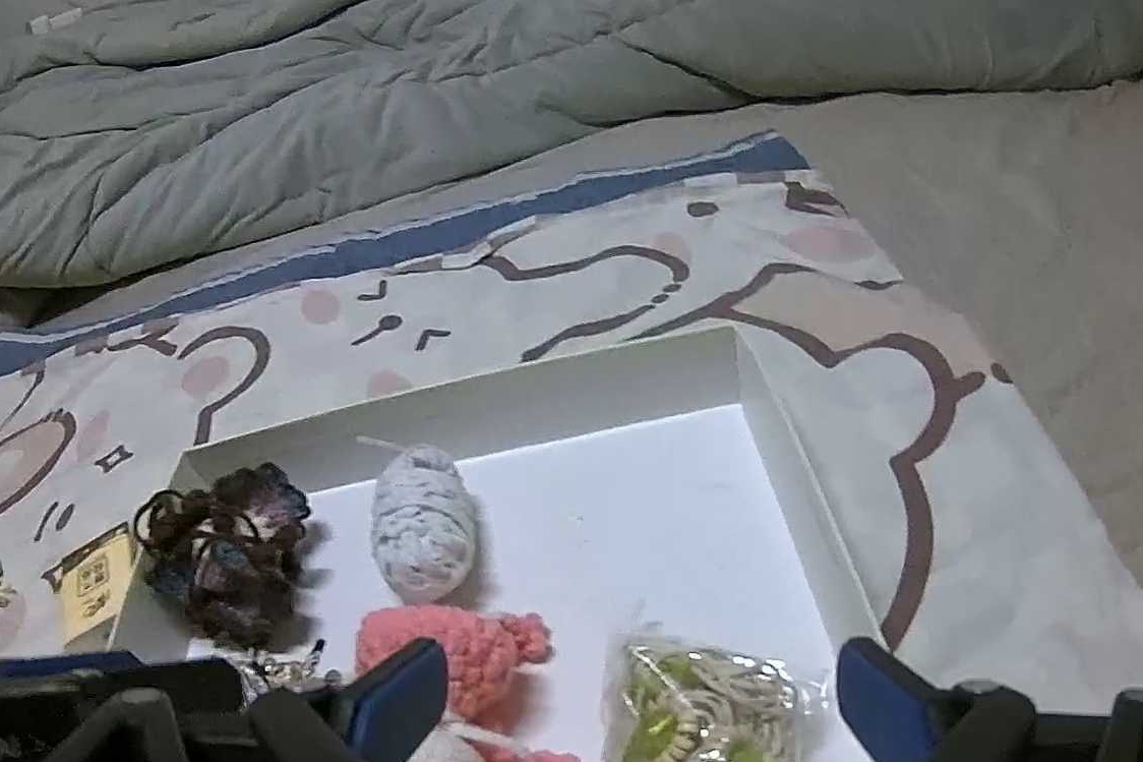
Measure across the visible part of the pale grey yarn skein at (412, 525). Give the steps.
Real size ~ 5.0 cm
Endpoints: (369, 529), (480, 519)
Apparent size = sqrt((480 - 369)**2 + (529 - 519)**2) = 111 px
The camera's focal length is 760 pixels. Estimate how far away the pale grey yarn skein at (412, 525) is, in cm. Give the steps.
Depth = focal length * real size / apparent size = 760 * 5.0 / 111 = 34.2 cm
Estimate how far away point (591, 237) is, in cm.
53.6
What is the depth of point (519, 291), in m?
0.51
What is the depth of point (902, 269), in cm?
48.5
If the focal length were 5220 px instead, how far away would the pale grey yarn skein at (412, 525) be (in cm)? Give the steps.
Depth = focal length * real size / apparent size = 5220 * 5.0 / 111 = 235.1 cm
